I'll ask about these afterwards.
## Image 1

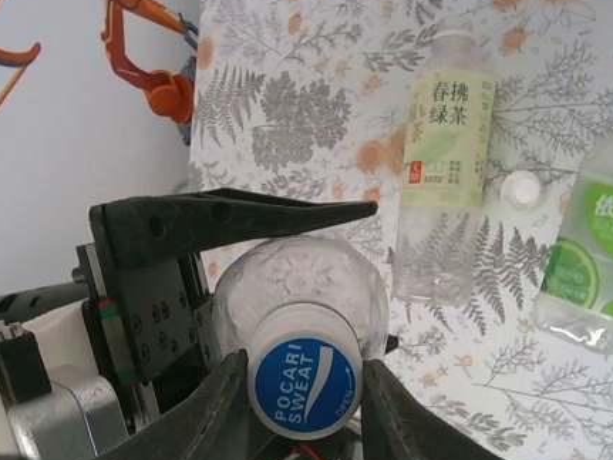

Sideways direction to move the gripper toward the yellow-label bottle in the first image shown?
right
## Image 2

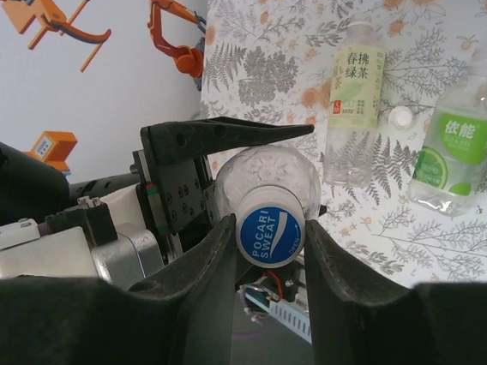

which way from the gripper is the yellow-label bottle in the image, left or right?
right
